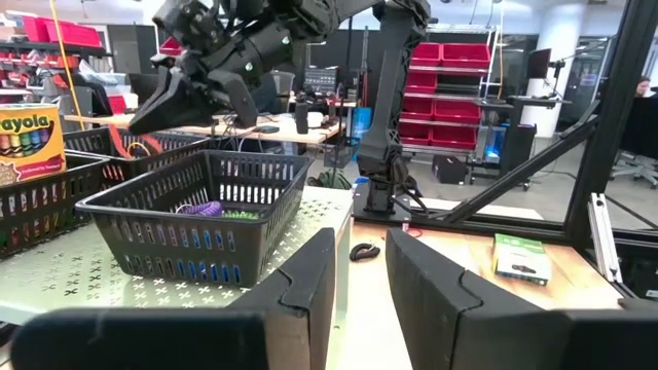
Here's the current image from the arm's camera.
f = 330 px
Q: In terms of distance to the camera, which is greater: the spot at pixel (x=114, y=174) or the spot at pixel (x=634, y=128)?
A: The spot at pixel (x=634, y=128)
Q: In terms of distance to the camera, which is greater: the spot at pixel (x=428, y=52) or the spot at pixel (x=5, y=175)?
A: The spot at pixel (x=428, y=52)
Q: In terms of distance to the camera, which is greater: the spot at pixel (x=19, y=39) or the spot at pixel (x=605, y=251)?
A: The spot at pixel (x=19, y=39)
